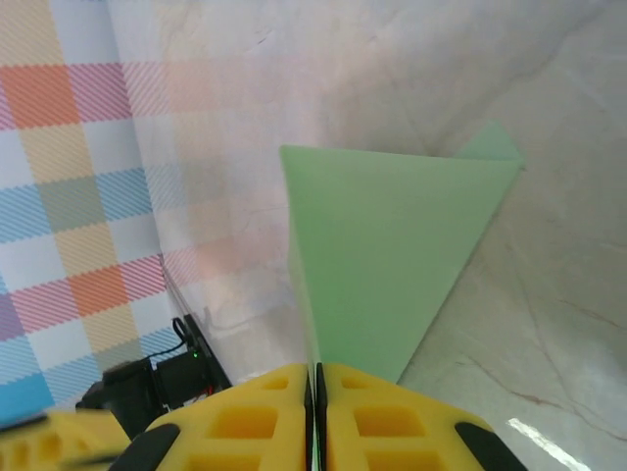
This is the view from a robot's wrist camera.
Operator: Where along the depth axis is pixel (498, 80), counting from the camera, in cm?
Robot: Approx. 8.7 cm
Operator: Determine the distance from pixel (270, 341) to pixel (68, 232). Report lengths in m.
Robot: Approx. 0.558 m
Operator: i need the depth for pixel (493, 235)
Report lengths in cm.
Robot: Approx. 9.9 cm
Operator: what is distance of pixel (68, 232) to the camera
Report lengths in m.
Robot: Approx. 0.668 m
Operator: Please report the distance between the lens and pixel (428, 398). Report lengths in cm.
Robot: Approx. 7.1 cm
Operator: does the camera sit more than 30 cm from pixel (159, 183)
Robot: Yes
